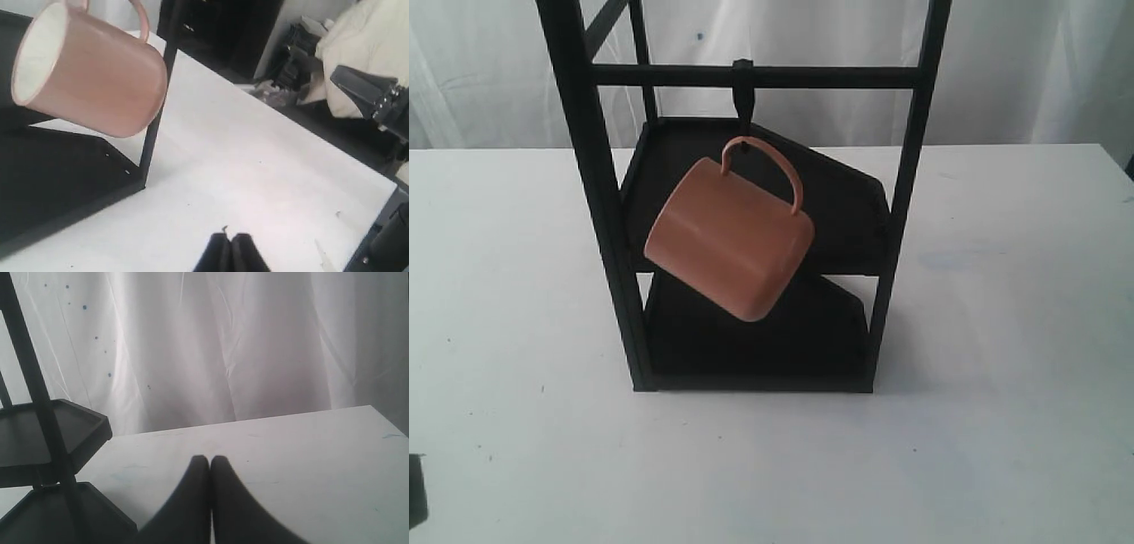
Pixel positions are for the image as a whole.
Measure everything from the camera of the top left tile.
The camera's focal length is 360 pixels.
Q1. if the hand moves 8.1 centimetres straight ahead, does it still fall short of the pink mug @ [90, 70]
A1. yes

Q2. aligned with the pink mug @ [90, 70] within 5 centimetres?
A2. no

